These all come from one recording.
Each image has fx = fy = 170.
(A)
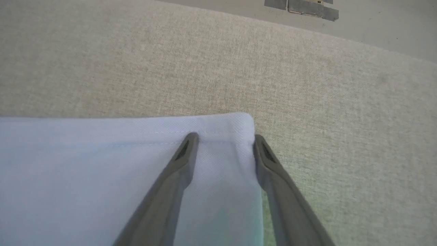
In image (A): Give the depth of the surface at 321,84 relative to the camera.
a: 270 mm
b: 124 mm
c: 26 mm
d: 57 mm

b

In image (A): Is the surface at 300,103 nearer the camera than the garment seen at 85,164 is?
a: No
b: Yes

a

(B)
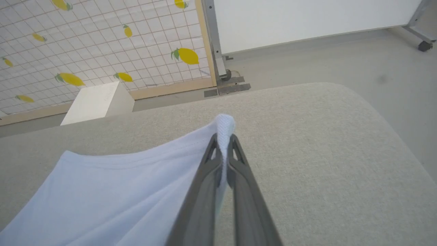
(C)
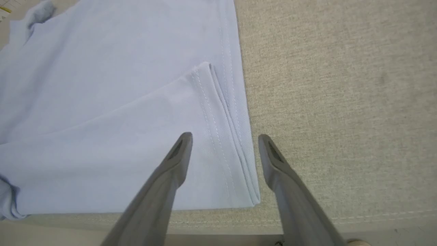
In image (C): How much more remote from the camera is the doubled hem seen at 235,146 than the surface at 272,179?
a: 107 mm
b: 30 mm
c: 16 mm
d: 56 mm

d

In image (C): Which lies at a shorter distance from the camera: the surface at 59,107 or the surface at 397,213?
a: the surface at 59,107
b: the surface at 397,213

b

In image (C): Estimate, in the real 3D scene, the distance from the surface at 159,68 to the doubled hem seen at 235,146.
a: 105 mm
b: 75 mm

a

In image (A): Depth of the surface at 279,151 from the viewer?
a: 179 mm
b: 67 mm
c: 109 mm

c

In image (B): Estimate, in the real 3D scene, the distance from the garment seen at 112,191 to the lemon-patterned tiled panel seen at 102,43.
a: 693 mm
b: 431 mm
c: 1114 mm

a

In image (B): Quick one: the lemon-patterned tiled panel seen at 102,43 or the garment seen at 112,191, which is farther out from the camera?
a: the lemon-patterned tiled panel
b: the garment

a

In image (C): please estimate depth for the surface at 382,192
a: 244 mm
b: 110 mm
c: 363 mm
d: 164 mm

b

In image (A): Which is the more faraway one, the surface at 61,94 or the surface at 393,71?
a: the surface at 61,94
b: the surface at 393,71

b

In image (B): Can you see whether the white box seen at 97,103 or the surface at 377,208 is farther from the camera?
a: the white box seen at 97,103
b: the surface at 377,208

a

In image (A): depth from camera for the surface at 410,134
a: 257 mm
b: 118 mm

b

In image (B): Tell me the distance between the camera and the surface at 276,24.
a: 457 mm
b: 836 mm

b

